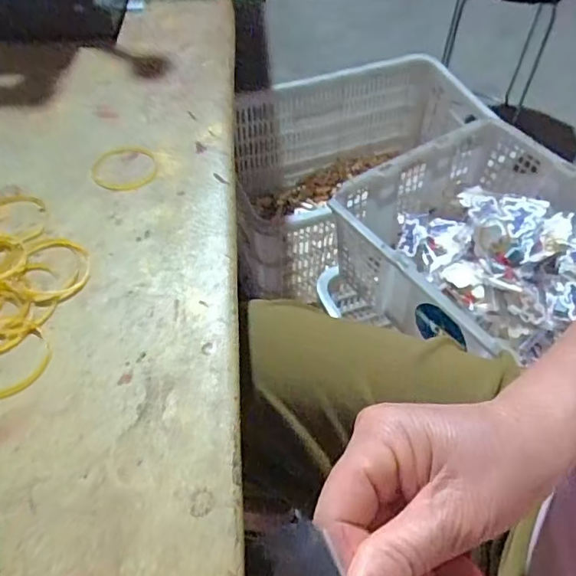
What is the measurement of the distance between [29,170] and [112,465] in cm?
23.5

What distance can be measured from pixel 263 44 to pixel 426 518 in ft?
5.196

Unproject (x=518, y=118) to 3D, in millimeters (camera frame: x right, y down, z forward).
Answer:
(607, -447, 1368)

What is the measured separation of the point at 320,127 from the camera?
3.942ft

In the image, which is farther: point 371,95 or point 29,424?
point 371,95

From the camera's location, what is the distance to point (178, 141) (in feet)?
1.305

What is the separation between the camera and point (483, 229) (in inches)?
31.52

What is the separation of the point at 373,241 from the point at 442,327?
0.147 m

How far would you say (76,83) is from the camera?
1.416 feet

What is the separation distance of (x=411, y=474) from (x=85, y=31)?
44.4 centimetres

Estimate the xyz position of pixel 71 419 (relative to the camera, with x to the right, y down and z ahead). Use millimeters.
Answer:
(-113, 68, 270)

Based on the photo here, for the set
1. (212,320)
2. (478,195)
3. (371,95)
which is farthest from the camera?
(371,95)

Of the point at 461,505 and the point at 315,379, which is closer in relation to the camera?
the point at 461,505

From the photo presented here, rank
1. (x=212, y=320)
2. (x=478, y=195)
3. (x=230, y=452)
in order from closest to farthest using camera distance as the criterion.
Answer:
1. (x=230, y=452)
2. (x=212, y=320)
3. (x=478, y=195)

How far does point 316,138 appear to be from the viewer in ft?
4.027

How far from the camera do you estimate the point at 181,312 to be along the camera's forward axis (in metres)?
0.310

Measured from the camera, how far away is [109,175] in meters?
0.376

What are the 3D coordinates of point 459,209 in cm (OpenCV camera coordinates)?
(28.6, -13.1, 86.5)

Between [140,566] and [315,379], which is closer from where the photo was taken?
[140,566]

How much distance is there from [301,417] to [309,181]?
1008 mm

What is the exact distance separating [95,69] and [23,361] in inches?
10.71

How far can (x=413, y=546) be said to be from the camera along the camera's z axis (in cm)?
19.7

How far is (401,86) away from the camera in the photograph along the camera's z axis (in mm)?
1175
